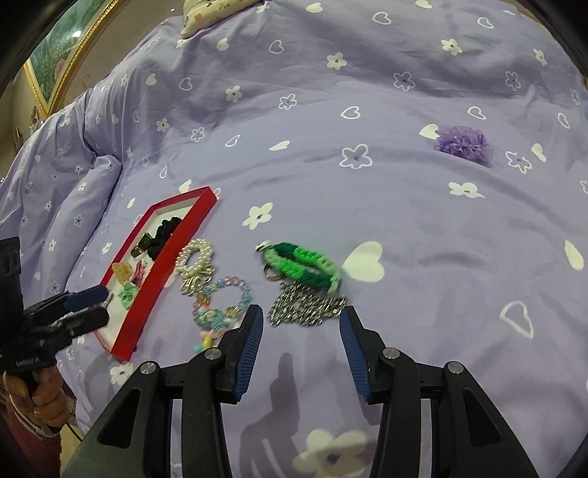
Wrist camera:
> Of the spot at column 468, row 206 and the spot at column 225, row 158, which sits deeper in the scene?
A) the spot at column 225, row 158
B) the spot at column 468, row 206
A
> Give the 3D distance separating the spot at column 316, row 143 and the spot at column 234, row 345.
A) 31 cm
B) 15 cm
A
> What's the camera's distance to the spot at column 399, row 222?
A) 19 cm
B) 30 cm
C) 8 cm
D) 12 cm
A
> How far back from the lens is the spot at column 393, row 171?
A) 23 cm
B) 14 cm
A
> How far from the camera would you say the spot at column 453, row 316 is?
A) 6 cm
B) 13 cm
B
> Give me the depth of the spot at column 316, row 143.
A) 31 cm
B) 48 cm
A
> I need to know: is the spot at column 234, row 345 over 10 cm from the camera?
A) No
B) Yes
A
